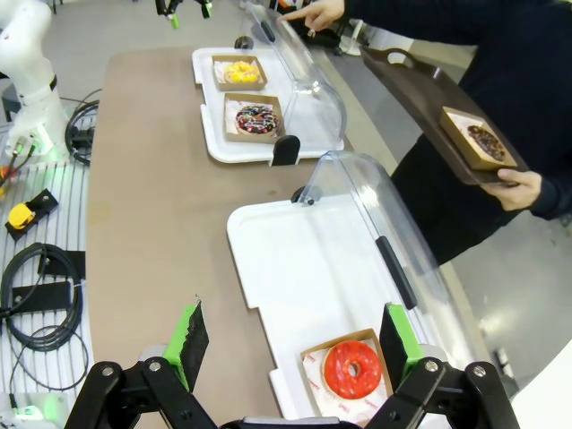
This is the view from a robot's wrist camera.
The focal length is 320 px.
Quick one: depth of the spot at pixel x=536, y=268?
2.042 m.

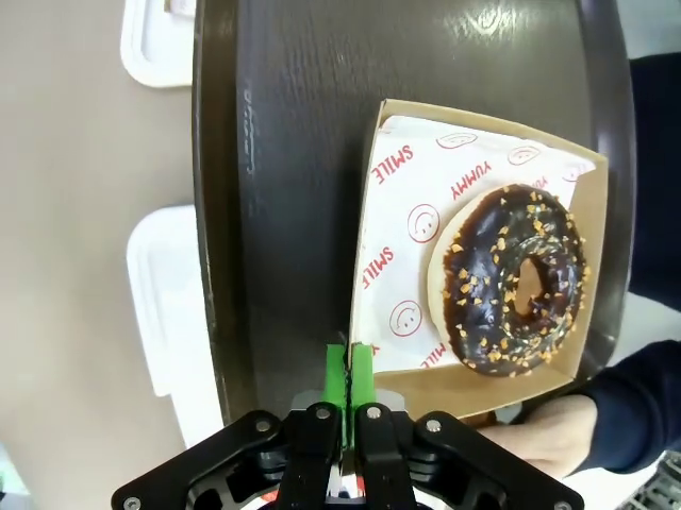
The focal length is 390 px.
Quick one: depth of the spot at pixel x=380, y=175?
0.153 m.

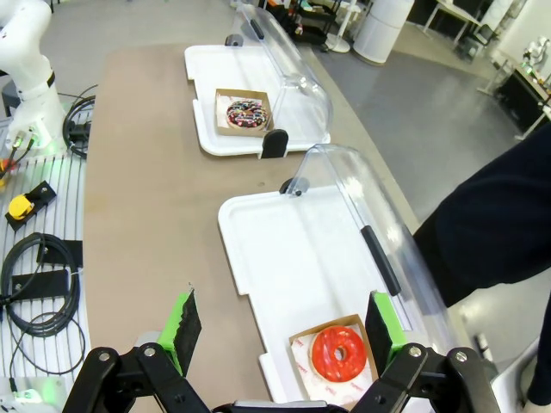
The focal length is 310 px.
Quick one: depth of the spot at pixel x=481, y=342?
1.543 m.

